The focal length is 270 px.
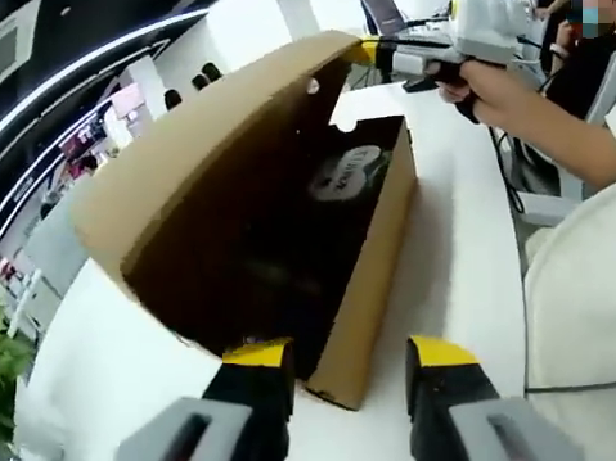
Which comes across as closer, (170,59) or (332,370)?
(332,370)

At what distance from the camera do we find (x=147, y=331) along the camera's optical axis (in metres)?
0.34

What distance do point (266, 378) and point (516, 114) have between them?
29.3 centimetres

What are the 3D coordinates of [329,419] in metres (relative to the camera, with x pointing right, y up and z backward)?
(0.012, -0.149, -0.175)

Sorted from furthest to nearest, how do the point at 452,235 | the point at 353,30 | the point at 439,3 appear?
the point at 353,30
the point at 439,3
the point at 452,235

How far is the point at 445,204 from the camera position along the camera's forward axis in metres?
0.28

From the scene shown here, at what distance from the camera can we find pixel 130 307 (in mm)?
405

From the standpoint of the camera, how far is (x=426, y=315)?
20.5 centimetres

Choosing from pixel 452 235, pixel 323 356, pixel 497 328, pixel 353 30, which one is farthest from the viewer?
pixel 353 30

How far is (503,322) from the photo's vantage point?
0.17 metres

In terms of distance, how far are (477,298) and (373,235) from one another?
112 mm

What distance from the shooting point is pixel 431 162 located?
1.141ft

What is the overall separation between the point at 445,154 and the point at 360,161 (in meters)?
0.15

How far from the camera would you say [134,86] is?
9.148ft

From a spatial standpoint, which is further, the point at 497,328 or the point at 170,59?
the point at 170,59

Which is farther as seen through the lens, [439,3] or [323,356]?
[439,3]

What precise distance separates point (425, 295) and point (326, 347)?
132 mm

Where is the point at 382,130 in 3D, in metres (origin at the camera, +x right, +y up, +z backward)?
(0.088, 0.122, -0.302)

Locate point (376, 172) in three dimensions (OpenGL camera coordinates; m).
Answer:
(0.068, 0.059, -0.264)

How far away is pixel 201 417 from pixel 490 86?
303 mm

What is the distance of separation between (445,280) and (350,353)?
0.12 metres

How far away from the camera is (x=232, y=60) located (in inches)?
183.80

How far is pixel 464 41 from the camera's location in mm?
169
